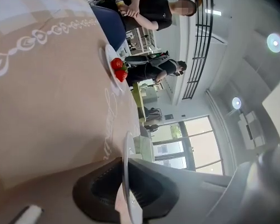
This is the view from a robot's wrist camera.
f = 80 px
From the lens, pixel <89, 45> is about 0.114 meters away.
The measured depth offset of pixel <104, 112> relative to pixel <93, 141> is 0.045 meters.
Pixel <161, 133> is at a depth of 4.267 meters.
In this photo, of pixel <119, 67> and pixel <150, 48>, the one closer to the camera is pixel <119, 67>.
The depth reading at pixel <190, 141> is 3.761 meters.
